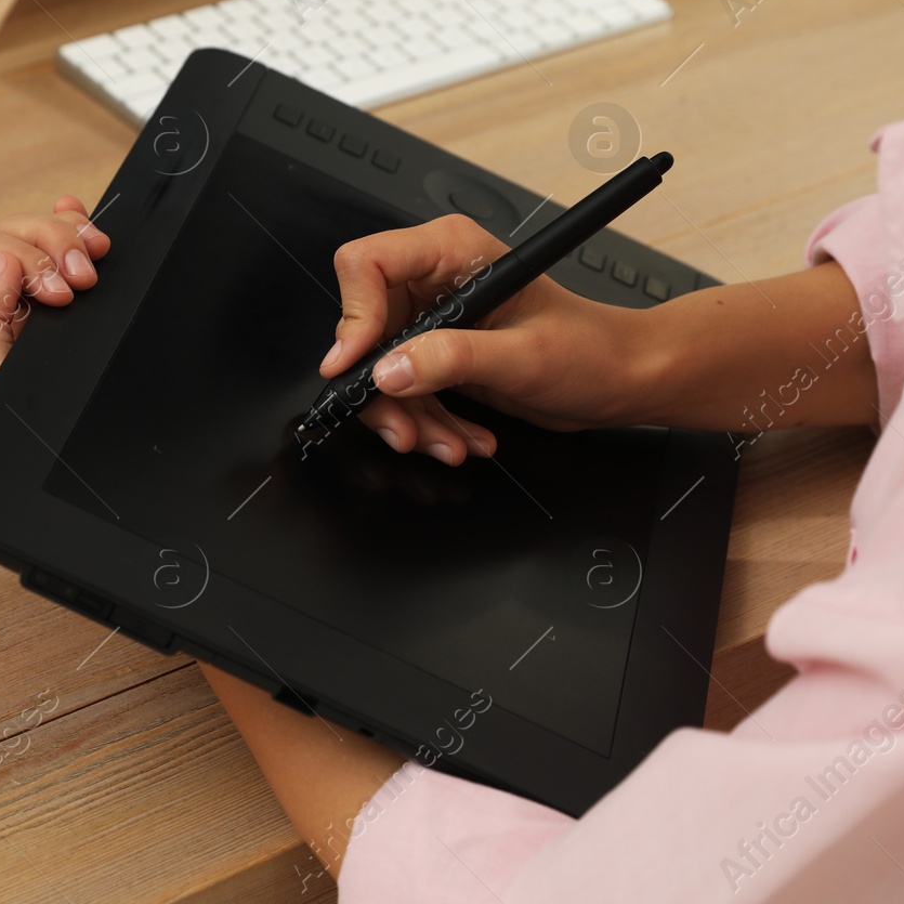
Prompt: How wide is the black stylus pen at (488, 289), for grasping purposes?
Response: Close to 13 millimeters.

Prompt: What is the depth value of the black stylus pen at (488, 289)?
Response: 703 millimeters.

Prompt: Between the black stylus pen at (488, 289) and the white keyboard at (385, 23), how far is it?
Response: Close to 275 millimeters.

